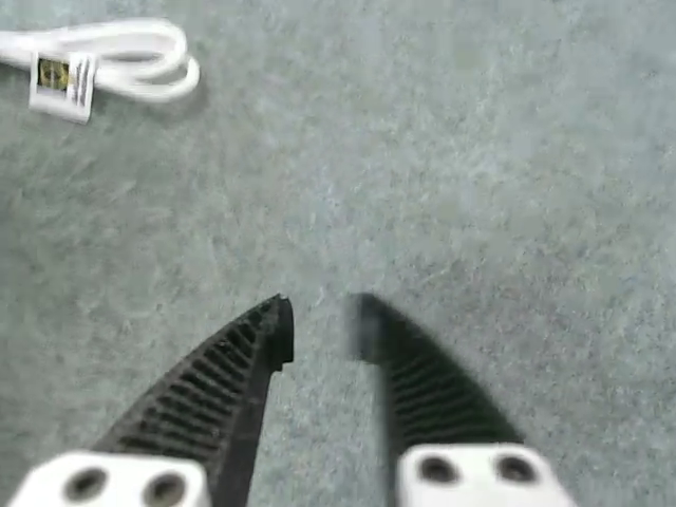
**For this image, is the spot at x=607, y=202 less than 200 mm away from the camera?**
no

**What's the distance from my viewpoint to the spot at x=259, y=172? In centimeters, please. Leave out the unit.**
23.6

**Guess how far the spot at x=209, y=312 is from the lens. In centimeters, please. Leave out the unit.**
22.3

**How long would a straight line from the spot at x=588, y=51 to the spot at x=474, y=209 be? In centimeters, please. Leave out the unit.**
12.1

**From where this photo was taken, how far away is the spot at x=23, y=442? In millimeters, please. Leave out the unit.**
204

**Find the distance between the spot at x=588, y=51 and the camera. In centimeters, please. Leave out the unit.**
27.6

